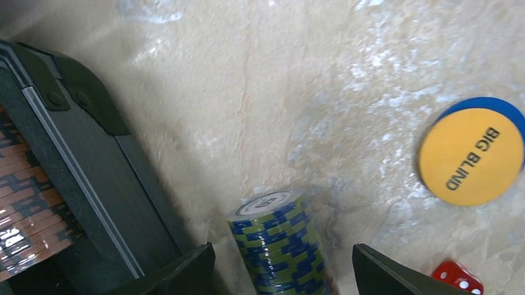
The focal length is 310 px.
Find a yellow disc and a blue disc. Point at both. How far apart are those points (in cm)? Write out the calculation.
Yellow disc: at (472, 145), depth ≈ 14.6 cm
Blue disc: at (489, 102), depth ≈ 14.5 cm
Gap in the image plane ≈ 2.2 cm
Depth gap = 14.6 - 14.5 = 0.1 cm
Total distance = √(gap in the image plane² + depth gap²) = √(2.2² + 0.1²) = 2.2 cm
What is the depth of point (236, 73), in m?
0.16
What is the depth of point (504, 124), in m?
0.14
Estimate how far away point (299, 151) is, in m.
0.16
